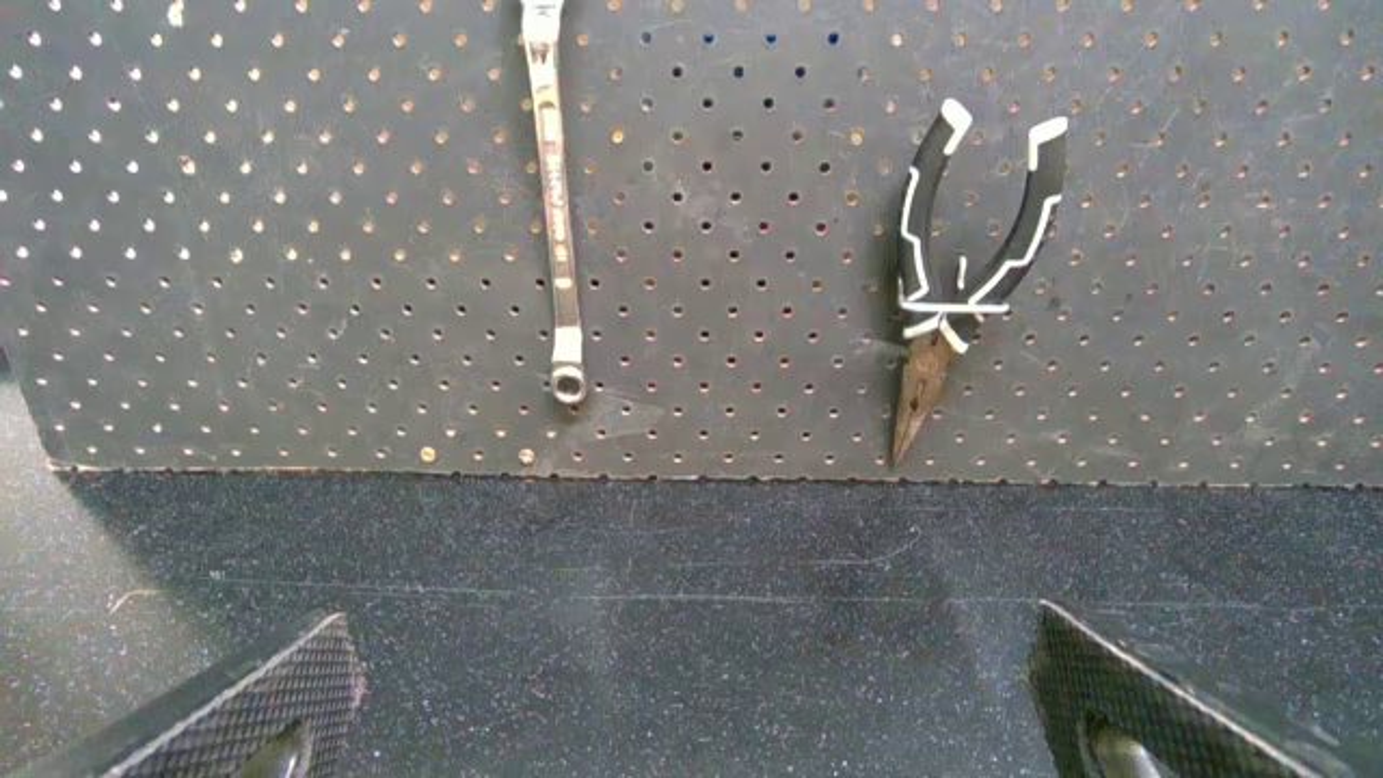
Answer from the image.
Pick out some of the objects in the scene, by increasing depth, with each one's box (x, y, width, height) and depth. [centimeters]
1. silver metal wrench: [521, 0, 67, 406]; 30.4 cm
2. black and white pliers: [892, 99, 176, 366]; 30.9 cm
3. gray pegboard: [0, 0, 1383, 484]; 32.2 cm

